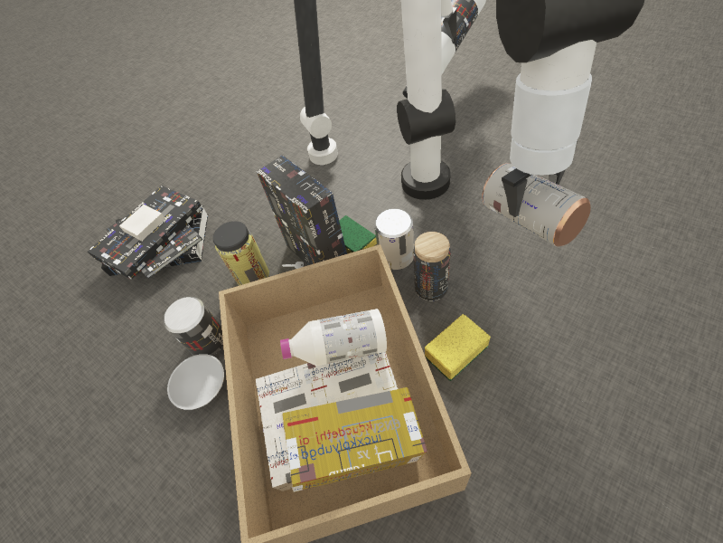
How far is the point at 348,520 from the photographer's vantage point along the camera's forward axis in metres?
0.584

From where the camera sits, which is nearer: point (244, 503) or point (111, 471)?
point (244, 503)

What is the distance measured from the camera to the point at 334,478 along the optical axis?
57.3cm

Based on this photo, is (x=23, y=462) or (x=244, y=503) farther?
(x=23, y=462)

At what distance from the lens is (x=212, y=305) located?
0.904 m

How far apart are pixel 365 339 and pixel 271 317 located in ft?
0.887

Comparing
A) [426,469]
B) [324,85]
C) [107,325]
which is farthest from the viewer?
[324,85]

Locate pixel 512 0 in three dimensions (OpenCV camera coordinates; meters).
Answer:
(0.139, -0.248, 0.400)

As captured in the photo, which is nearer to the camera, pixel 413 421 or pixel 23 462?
pixel 413 421

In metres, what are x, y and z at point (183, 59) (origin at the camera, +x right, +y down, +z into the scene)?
(-0.627, -0.748, 1.540)

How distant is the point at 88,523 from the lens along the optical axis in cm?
68.7

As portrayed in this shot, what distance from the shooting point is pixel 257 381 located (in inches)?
28.08

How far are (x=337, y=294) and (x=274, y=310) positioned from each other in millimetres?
127

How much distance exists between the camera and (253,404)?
0.748 meters

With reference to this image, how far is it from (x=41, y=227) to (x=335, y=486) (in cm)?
99.5

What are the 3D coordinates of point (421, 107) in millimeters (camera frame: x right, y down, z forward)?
(116, -316, 839)

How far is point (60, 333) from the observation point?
2.983ft

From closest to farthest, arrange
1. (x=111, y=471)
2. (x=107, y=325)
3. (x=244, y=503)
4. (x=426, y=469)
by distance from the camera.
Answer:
(x=244, y=503), (x=426, y=469), (x=111, y=471), (x=107, y=325)

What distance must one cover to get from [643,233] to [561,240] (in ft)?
1.567

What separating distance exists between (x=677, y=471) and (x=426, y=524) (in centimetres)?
37.2

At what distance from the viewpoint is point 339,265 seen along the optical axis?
79.1 cm

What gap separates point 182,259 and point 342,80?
75.0 centimetres

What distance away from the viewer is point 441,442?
686mm
